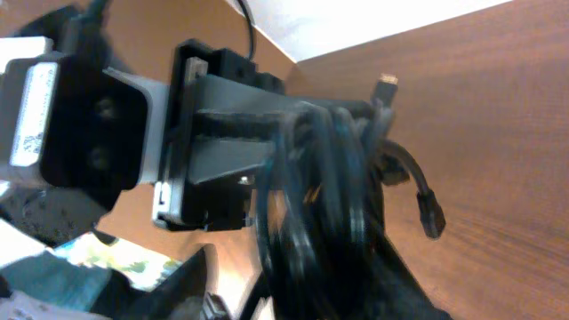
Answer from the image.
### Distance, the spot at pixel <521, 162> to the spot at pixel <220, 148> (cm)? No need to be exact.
38

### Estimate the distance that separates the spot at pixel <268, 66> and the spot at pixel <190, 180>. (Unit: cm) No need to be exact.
99

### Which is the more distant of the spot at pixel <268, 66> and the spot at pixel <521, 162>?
spot at pixel <268, 66>

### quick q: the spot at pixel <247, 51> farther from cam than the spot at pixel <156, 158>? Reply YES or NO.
YES.

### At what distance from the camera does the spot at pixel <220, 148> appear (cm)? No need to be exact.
13

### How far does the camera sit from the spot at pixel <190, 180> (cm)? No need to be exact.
13

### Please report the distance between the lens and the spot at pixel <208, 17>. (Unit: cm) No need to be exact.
94

